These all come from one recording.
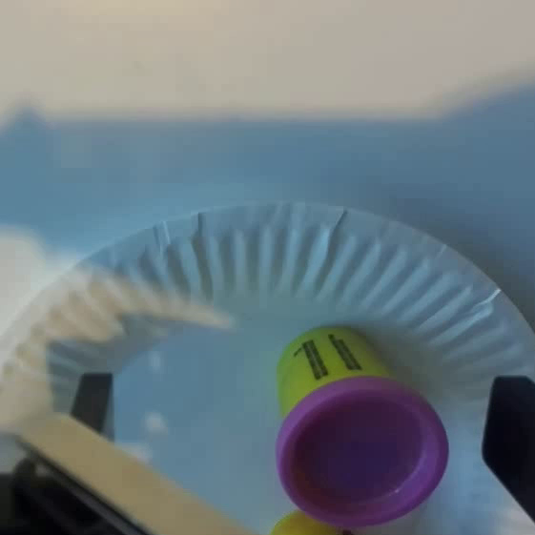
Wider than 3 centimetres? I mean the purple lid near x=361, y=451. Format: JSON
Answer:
{"answer": true}
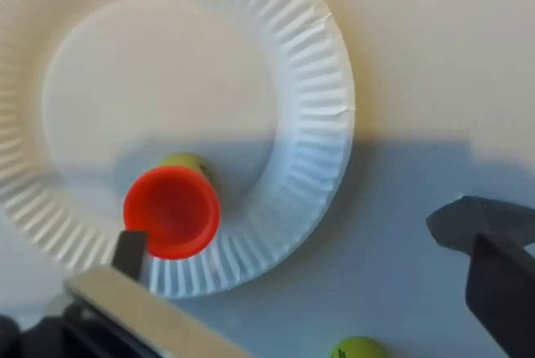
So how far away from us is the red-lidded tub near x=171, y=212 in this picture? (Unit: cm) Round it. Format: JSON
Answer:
{"answer_cm": 32}
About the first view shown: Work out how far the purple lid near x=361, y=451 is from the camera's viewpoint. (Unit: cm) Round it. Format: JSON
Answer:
{"answer_cm": 21}
